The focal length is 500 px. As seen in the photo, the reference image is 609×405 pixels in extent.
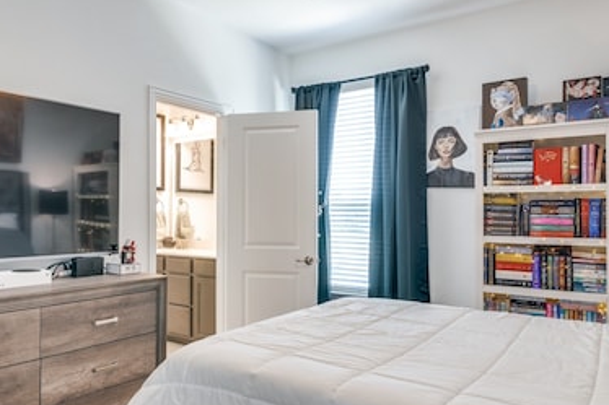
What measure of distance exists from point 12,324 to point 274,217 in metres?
2.09

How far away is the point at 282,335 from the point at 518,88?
104 inches

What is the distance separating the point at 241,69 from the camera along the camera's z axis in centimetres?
420

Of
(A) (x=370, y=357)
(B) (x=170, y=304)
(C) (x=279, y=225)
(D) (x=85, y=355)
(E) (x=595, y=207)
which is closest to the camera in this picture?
(A) (x=370, y=357)

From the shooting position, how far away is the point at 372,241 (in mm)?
4087

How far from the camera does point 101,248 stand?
289 centimetres

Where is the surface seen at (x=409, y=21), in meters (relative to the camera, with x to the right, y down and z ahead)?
(0.79, -1.38, 3.99)

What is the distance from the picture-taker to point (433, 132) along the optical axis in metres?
3.98

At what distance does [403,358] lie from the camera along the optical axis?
1732 millimetres

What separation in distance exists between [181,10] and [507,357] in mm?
3113

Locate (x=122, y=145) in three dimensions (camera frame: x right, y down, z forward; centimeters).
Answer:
(-116, -36, 316)

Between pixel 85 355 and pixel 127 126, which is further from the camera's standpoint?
pixel 127 126

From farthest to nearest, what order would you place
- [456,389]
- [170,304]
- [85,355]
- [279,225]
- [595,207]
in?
[170,304] > [279,225] > [595,207] > [85,355] > [456,389]

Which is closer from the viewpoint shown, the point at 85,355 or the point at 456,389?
the point at 456,389

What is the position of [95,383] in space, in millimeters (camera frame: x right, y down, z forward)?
(-1049, 904, 2421)

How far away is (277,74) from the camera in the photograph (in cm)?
464

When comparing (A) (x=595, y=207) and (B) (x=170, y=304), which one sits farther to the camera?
(B) (x=170, y=304)

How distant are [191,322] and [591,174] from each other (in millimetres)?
3282

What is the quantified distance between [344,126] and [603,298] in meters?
2.28

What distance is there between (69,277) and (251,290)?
59.6 inches

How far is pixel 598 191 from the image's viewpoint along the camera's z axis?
3.22 meters

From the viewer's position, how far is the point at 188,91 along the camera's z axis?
367cm

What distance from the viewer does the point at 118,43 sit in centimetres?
316
